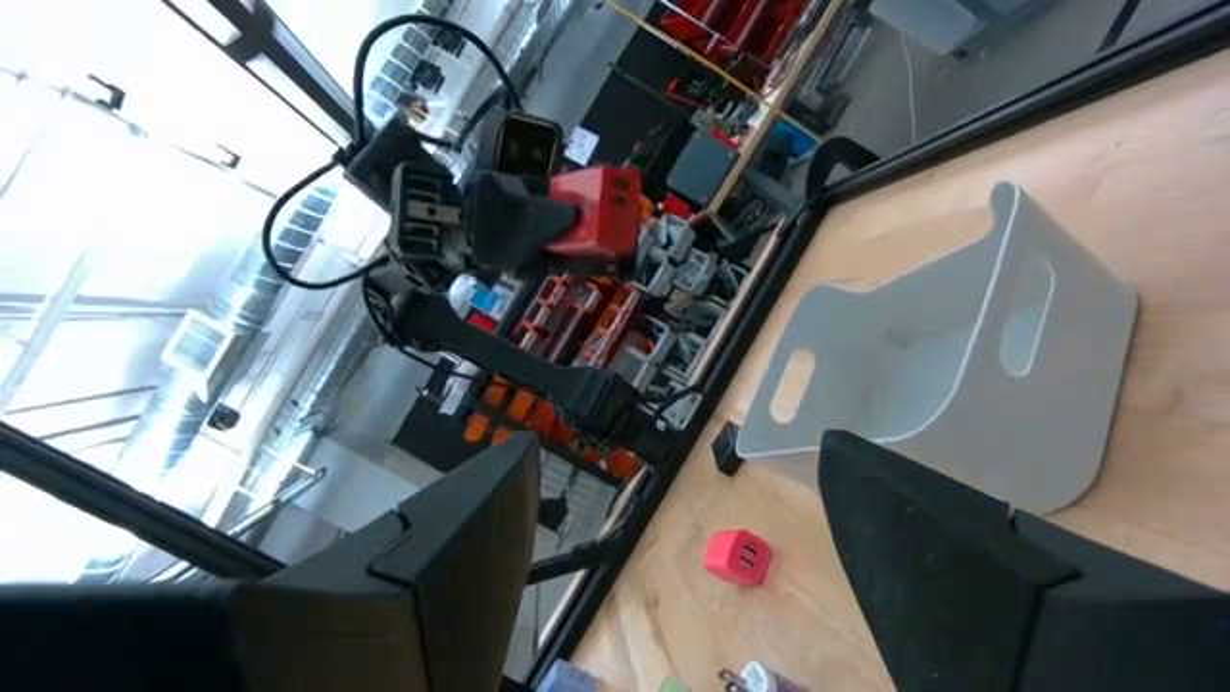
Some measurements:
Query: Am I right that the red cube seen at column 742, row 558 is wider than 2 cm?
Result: yes
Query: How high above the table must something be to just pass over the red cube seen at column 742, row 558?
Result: 3.3 cm
